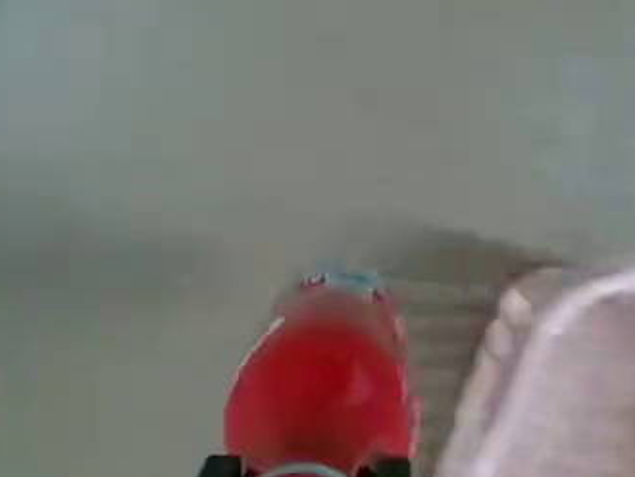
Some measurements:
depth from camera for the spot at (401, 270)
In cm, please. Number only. 54.0
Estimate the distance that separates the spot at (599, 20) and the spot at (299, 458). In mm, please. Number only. 453
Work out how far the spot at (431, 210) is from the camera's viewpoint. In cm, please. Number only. 53.4
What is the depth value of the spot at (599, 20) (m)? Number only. 0.513
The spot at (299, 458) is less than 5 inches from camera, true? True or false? False.
